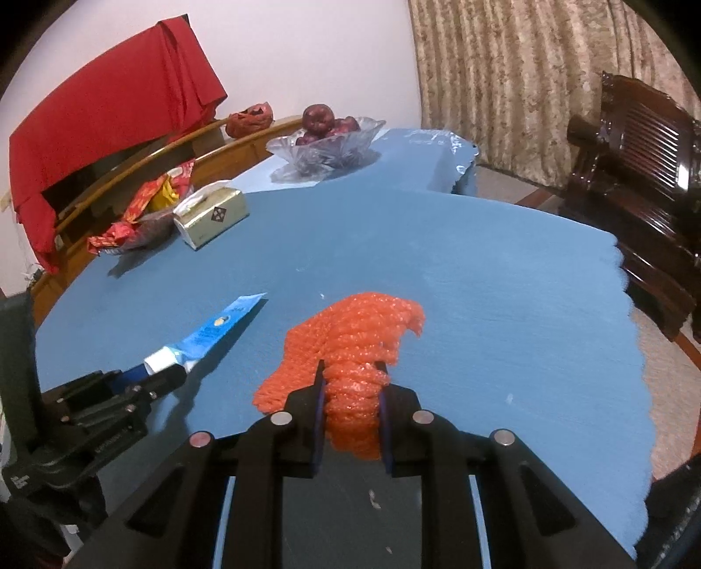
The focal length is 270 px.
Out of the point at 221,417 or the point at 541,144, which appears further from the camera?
the point at 541,144

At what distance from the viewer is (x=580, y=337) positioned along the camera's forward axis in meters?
0.165

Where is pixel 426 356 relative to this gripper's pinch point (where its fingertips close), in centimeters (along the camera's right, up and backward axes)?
(5.5, -0.6, -6.0)

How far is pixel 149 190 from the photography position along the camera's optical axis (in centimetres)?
44.7

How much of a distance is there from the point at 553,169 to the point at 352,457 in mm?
2123

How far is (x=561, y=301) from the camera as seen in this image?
0.637 ft

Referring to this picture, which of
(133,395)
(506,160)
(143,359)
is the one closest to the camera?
(133,395)

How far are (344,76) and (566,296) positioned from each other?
201.6 centimetres

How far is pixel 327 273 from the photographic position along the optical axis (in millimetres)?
279

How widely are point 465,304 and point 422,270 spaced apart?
2.32 inches

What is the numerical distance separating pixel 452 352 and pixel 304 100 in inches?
72.70

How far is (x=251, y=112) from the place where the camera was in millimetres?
1048

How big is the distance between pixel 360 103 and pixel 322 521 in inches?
86.12

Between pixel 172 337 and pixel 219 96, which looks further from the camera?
pixel 219 96

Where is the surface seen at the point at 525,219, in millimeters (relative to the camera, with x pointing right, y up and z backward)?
(216, 97, -271)

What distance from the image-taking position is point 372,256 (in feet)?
0.933

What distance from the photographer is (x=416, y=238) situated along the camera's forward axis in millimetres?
293

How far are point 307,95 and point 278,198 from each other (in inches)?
58.33

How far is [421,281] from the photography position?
24.5 cm

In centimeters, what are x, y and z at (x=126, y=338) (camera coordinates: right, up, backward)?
(-30.4, -5.5, -27.0)

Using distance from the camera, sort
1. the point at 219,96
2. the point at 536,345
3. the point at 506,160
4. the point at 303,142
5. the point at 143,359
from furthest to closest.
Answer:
the point at 506,160 > the point at 219,96 > the point at 303,142 > the point at 143,359 > the point at 536,345

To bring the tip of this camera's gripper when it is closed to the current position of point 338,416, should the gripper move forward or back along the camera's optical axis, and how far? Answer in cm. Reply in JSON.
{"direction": "back", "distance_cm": 3.9}

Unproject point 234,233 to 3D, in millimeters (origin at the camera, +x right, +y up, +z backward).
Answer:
(-188, 105, -402)

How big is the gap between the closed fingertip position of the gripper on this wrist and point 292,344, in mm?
47

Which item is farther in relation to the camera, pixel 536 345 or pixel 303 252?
pixel 303 252

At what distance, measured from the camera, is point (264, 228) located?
0.387 meters

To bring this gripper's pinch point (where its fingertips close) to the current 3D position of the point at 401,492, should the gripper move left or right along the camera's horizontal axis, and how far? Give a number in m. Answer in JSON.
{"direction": "right", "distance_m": 0.029}
